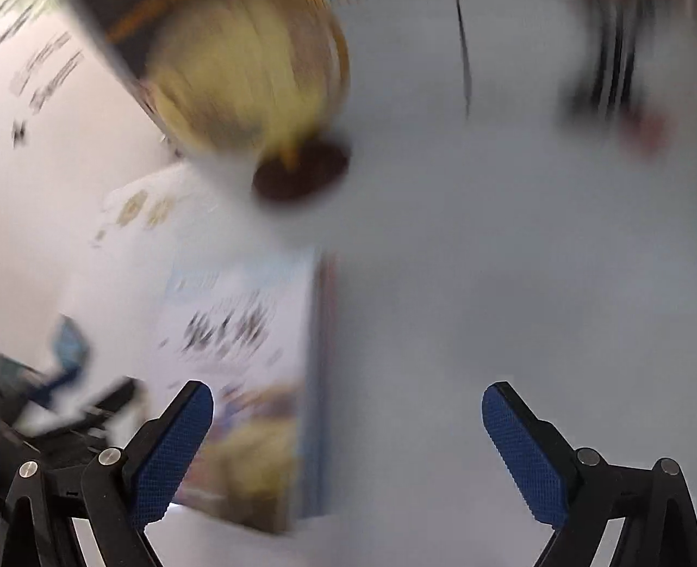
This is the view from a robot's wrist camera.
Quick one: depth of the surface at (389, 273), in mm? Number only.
323
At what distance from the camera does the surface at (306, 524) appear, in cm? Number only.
23.1
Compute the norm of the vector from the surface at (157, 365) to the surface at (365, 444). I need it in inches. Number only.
8.2
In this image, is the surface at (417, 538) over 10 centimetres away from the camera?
Yes.
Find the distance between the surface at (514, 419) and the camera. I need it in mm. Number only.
88
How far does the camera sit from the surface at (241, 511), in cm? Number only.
19.9
